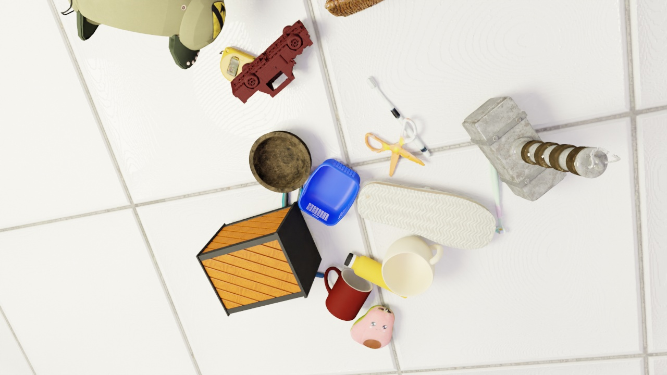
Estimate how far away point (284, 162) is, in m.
0.90
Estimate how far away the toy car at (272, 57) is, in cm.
85.5
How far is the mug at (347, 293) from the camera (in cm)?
100.3
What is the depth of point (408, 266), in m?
0.88
